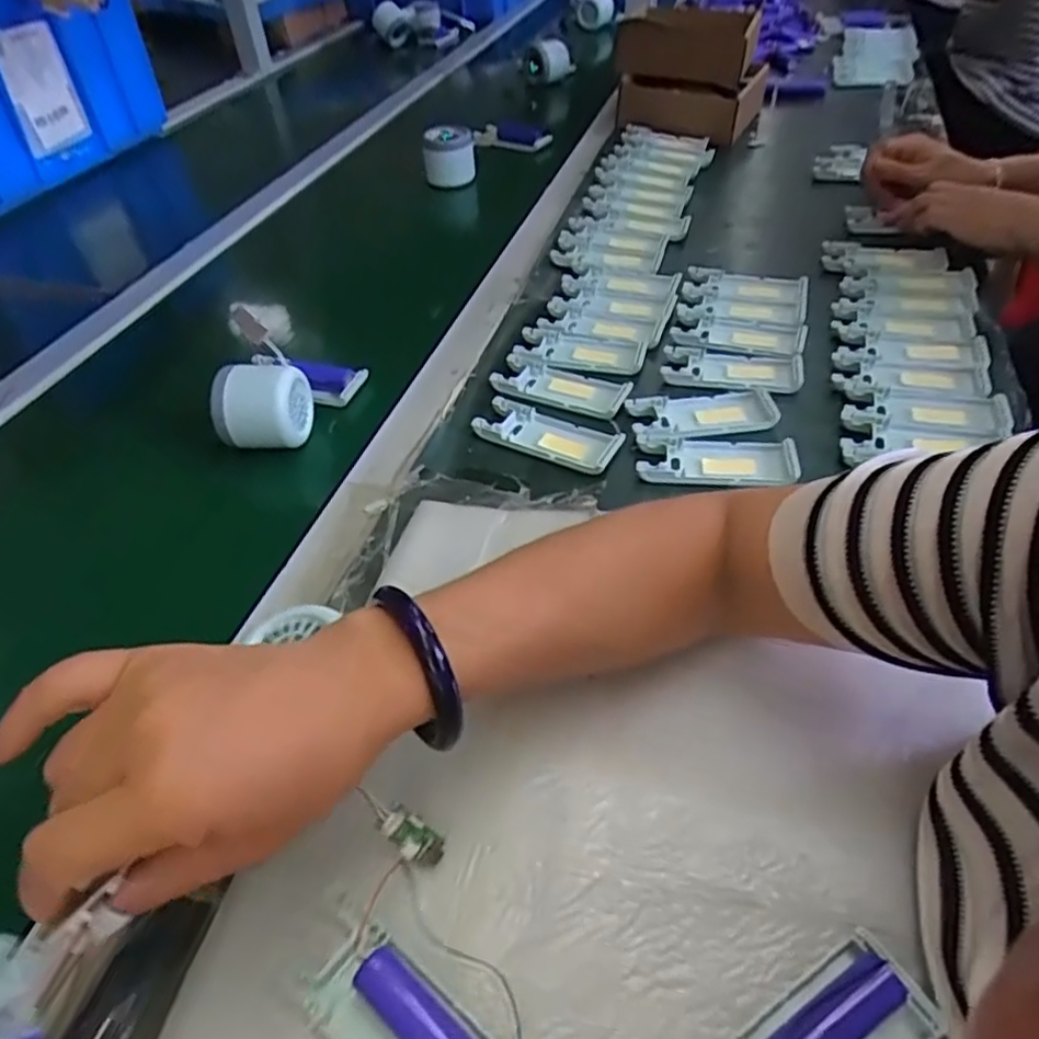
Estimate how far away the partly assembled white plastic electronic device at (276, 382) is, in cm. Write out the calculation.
Edges: (229, 309), (365, 381)
Physical span ≈ 11.2 cm
Span in pixels = √((365 - 229)² + (381 - 309)²) = 154 px
Focal length ≈ 730 px
Distance from the camera = focal length · physical span / span in pixels = 730 · 11.2 / 154 = 53.1 cm
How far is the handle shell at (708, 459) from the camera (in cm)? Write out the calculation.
Edges: (635, 465), (799, 462)
Physical span ≈ 11.1 cm
Span in pixels = √((799 - 635)² + (465 - 462)²) = 164 px
Distance from the camera = focal length · physical span / span in pixels = 730 · 11.1 / 164 = 49.4 cm
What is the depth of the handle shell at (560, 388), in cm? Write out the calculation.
Edges: (489, 376), (623, 403)
Physical span ≈ 10.5 cm
Span in pixels = √((623 - 489)² + (403 - 376)²) = 137 px
Distance from the camera = focal length · physical span / span in pixels = 730 · 10.5 / 137 = 55.9 cm
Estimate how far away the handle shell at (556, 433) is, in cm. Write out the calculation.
Edges: (475, 417), (613, 458)
Physical span ≈ 10.3 cm
Span in pixels = √((613 - 475)² + (458 - 417)²) = 144 px
Distance from the camera = focal length · physical span / span in pixels = 730 · 10.3 / 144 = 52.2 cm
